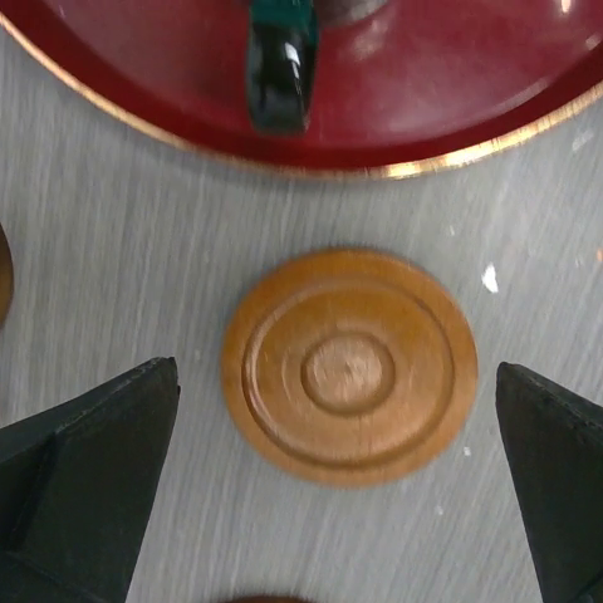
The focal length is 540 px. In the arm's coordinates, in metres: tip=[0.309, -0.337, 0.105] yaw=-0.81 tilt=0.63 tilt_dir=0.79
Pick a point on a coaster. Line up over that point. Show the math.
Coaster: pixel (349, 354)
Going straight down, the gripper lands at: (341, 303)
Gap right in the picture ≈ 0.003 m
Gap up in the picture ≈ -0.024 m
Picture right, in the arm's axes = (cos(yaw), sin(yaw)) = (cos(-0.81), sin(-0.81)) = (0.689, -0.724)
Picture up, in the arm's axes = (-sin(yaw), cos(yaw)) = (0.724, 0.689)
Move = gap right · picture right + gap up · picture up = 0.003 · (0.689, -0.724) + (-0.024) · (0.724, 0.689) = (-0.015, -0.019) m
Target = tip + move = (0.309, -0.337) + (-0.015, -0.019) = (0.294, -0.356) m
Distance to move = √((-0.015)² + (-0.019)²) = 0.024 m
Already lined up (within 0.02 m)? 0.024 ≥ 0.02, so no
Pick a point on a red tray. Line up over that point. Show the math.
Red tray: pixel (452, 76)
Going straight down, the gripper lands at: (341, 303)
Gap right in the picture ≈ 0.042 m
Gap up in the picture ≈ 0.088 m
Picture right, in the arm's axes = (cos(yaw), sin(yaw)) = (cos(-0.81), sin(-0.81)) = (0.689, -0.724)
Picture up, in the arm's axes = (-sin(yaw), cos(yaw)) = (0.724, 0.689)
Move = gap right · picture right + gap up · picture up = 0.042 · (0.689, -0.724) + 0.088 · (0.724, 0.689) = (0.093, 0.030) m
Target = tip + move = (0.309, -0.337) + (0.093, 0.030) = (0.402, -0.307) m
Distance to move = √(0.093² + 0.030²) = 0.098 m
Already lined up (within 0.02 m)? 0.098 ≥ 0.02, so no
